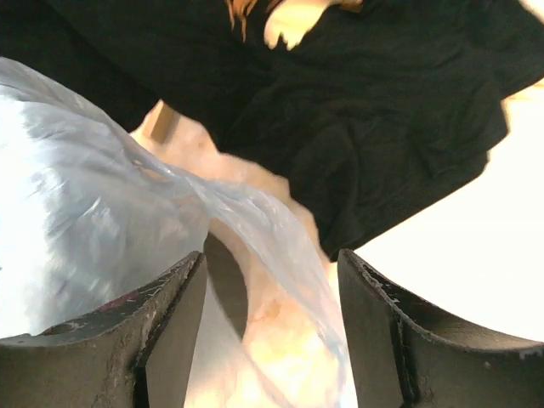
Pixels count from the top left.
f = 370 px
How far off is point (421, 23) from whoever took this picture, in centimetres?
36.7 centimetres
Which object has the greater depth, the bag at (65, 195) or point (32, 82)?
point (32, 82)
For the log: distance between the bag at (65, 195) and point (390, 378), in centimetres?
11.1 centimetres
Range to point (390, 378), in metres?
0.080 metres
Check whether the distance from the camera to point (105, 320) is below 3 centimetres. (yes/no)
no
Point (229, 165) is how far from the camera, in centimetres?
41.6 centimetres
